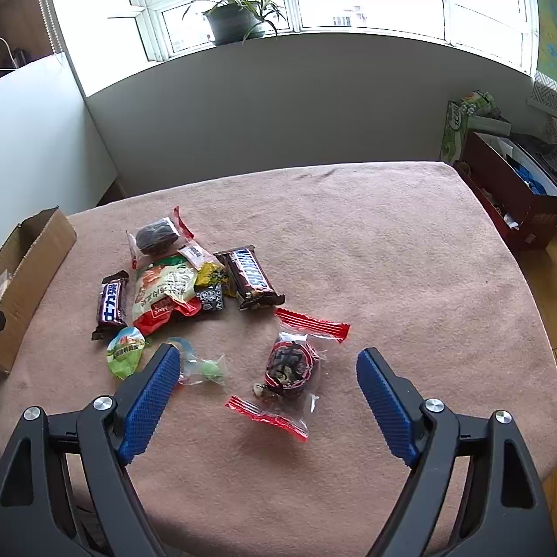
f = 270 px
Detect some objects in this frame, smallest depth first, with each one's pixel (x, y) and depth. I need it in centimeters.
clear red snack package: [285, 398], 15.9 cm
clear plastic candy wrapper: [195, 370], 19.3 cm
brown chocolate bar: [253, 288], 21.6 cm
black candy packet: [111, 313], 23.0 cm
black candy packet: [211, 296], 23.5 cm
red white snack bag: [164, 286], 24.0 cm

